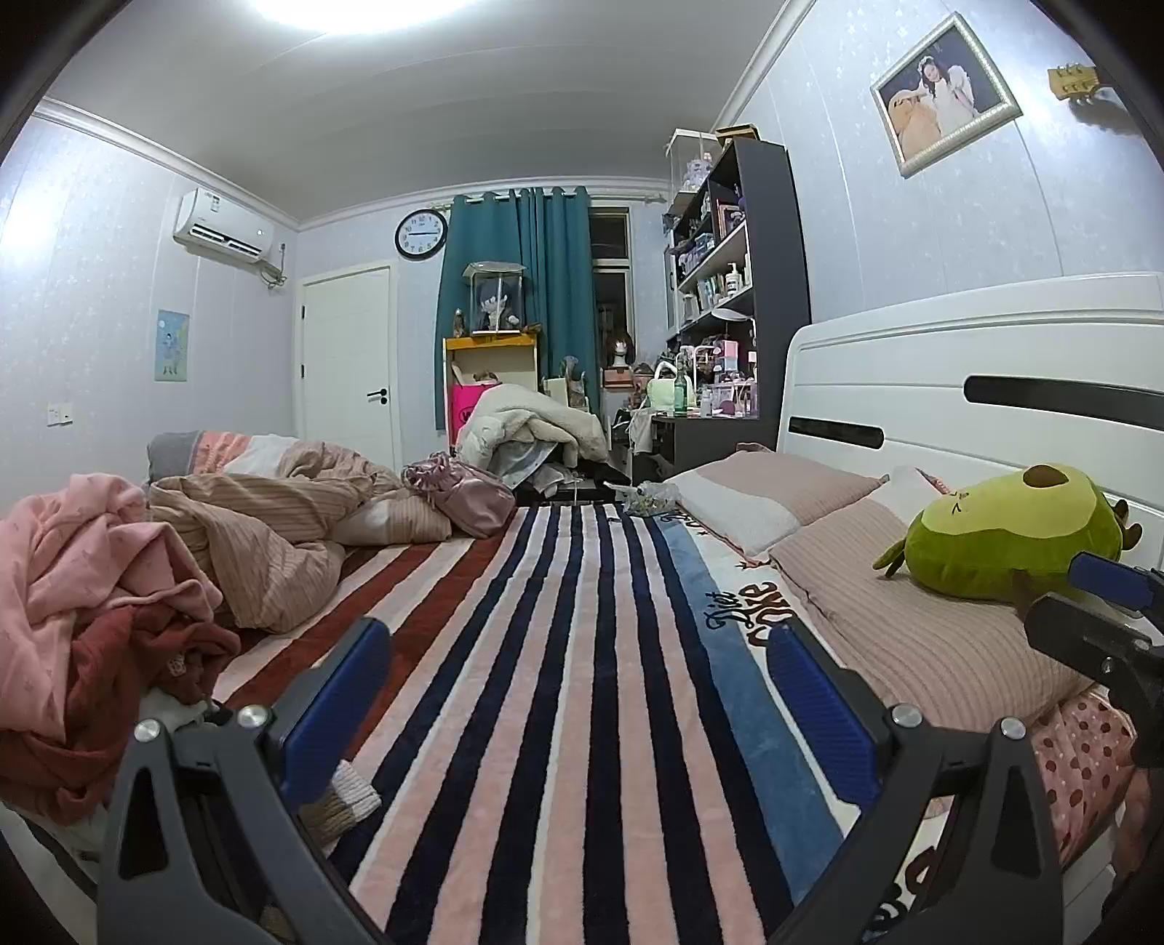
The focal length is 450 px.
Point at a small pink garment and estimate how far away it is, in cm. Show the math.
Location: (479, 503)
Opposite edges: (427, 459), (504, 525)
Apparent size = √((504 − 427)² + (525 − 459)²) = 101 px
True size ≈ 27.6 cm
Distance from the camera = focal length × true size / apparent size = 450 × 27.6 / 101 = 123.0 cm
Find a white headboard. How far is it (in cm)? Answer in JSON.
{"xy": [891, 368], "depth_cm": 92.0}
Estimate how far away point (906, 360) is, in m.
0.86
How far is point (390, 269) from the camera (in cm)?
290.6
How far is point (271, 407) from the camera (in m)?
2.76
